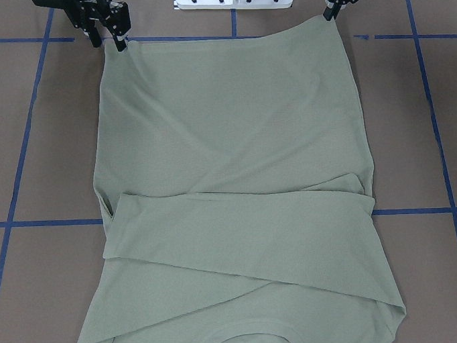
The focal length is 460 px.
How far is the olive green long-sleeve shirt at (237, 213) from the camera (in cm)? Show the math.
Endpoints: (103, 213), (371, 213)
Actual size ≈ 47.0 cm
Apparent size = 371 - 103 = 268 px
Distance from the camera = focal length × actual size / apparent size = 460 × 47.0 / 268 = 80.7 cm
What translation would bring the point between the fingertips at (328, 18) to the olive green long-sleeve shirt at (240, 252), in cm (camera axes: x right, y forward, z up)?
-16.4, -9.7, -43.3
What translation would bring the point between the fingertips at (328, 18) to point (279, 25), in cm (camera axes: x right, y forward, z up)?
-9.1, 11.9, 1.9
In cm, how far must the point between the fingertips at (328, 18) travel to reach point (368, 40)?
15.6
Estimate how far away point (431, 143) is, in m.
0.916
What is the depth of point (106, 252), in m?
0.779
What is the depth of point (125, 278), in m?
0.770
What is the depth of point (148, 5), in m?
1.023
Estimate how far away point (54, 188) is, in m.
0.842
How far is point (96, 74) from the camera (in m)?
0.939
